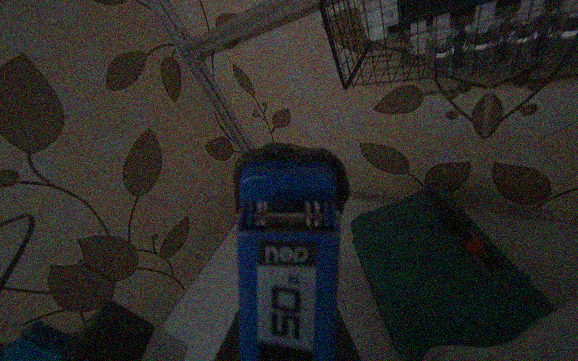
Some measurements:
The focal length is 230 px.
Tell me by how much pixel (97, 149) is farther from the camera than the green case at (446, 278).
14 centimetres farther.
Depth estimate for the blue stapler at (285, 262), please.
5 centimetres or so.
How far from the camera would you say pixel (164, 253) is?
Looks like 63 centimetres.
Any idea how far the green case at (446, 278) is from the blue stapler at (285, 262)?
Around 38 centimetres, point to point.
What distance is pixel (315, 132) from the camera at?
Looks like 58 centimetres.
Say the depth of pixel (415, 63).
Somewhere near 23 centimetres.
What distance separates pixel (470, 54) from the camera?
It's 20 centimetres away.
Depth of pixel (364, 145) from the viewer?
It's 53 centimetres away.
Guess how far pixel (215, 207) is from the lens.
Pixel (215, 207) sits about 74 centimetres away.
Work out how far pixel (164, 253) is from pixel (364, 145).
Approximately 58 centimetres.
